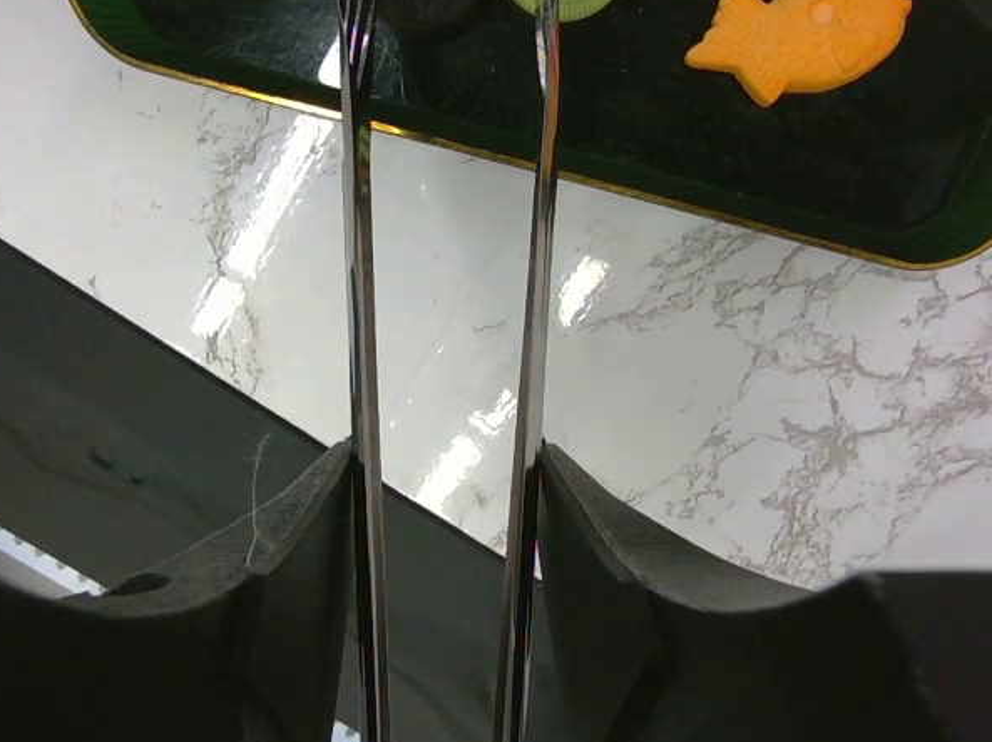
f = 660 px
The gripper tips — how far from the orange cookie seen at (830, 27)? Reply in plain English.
The orange cookie seen at (830, 27) is located 175 mm from the end effector's fingertips.
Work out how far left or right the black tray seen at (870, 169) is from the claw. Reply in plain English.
The lateral shift required before the jaws line up with the black tray seen at (870, 169) is 145 mm to the right.
